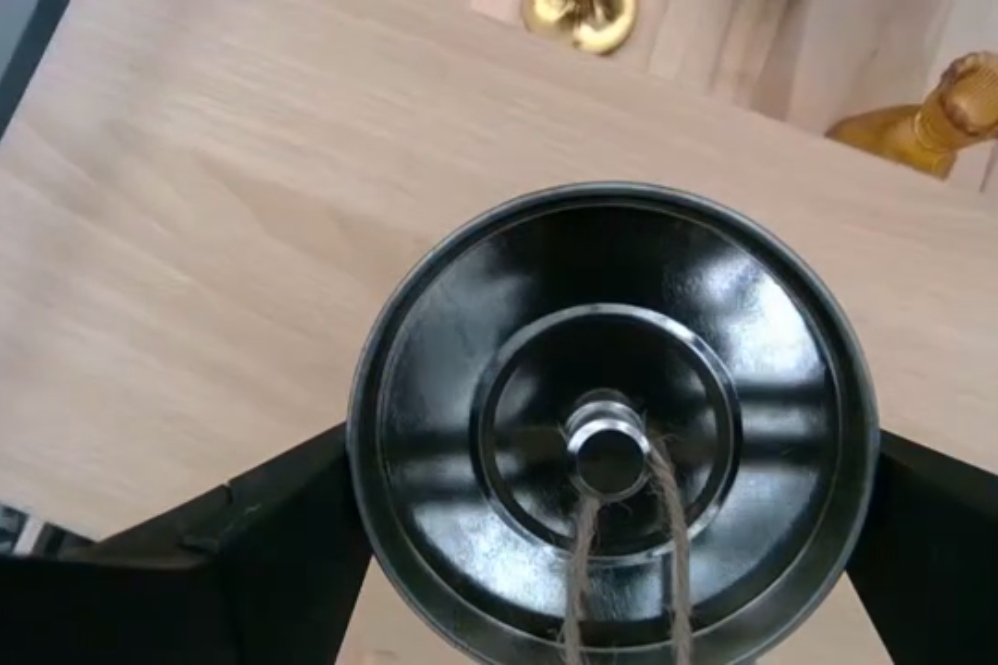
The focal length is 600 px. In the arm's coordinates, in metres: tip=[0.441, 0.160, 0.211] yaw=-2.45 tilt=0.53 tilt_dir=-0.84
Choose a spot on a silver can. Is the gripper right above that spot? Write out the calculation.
Silver can: pixel (616, 473)
Spot straight below the gripper: (603, 442)
Error right in the image ≈ -0.001 m
Error up in the image ≈ -0.004 m
Image right, in the arm's axes = (cos(yaw), sin(yaw)) = (cos(-2.45), sin(-2.45)) = (-0.770, -0.638)
Image up, in the arm's axes = (-sin(yaw), cos(yaw)) = (0.638, -0.770)
Move = error right × image right + error up × image up = -0.001 × (-0.770, -0.638) + (-0.004) × (0.638, -0.770) = (-0.002, 0.004) m
Target = tip + move = (0.441, 0.160) + (-0.002, 0.004) = (0.439, 0.164) m
Length of the move = √((-0.002)² + 0.004²) = 0.004 m
Lined up (within 0.02 m)? 0.004 < 0.02, so yes
